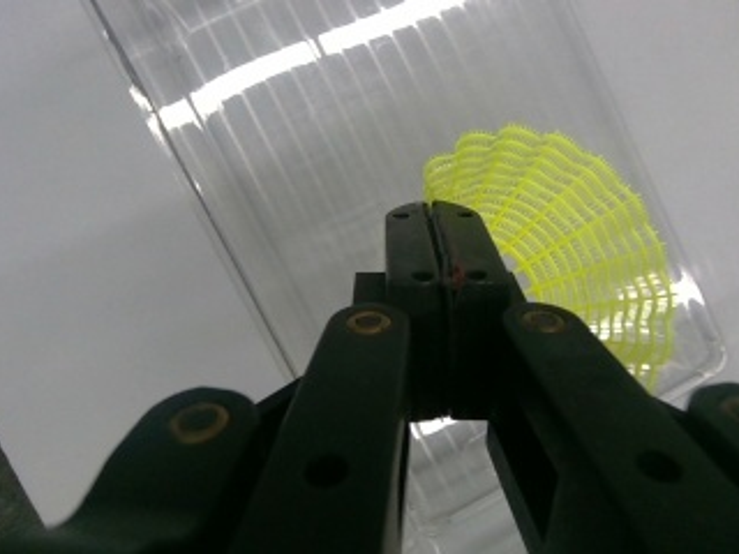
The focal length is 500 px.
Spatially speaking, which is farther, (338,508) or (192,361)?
(192,361)

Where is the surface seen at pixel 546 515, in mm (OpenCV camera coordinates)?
(25, 33, 68)

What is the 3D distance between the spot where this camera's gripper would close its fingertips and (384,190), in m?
0.10

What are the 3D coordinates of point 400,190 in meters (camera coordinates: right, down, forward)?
(0.013, -0.034, 0.197)

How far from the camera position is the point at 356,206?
0.646 feet

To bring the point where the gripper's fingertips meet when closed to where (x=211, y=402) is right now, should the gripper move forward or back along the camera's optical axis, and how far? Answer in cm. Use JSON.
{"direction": "back", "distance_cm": 4.2}

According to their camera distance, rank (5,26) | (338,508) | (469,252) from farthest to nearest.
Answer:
(5,26) → (469,252) → (338,508)

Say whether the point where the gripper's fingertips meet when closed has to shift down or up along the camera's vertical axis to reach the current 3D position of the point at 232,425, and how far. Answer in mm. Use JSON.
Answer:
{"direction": "down", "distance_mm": 22}

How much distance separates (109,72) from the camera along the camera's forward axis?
7.53 inches

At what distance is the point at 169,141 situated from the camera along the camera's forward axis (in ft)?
0.63

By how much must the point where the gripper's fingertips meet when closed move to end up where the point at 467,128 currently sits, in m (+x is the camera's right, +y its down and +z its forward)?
(0.027, -0.055, 0.090)

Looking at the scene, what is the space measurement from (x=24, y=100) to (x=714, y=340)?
290 mm

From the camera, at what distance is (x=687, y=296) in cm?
20.4

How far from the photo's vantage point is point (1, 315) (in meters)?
0.19

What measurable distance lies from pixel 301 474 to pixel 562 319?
0.05 metres

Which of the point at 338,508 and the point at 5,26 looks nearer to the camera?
the point at 338,508

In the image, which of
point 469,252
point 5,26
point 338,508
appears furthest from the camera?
point 5,26

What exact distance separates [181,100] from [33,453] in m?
0.14

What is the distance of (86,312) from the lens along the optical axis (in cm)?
19.4

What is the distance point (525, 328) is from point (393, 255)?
3.1 cm

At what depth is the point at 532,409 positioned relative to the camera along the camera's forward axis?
0.07 m

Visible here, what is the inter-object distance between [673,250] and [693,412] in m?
0.17

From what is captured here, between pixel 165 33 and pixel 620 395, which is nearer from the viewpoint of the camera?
pixel 620 395

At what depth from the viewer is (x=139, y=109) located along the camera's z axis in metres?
0.19

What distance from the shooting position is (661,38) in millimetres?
200

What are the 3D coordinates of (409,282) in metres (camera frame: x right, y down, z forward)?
(0.007, 0.001, 0.088)

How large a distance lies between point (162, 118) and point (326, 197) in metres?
0.07
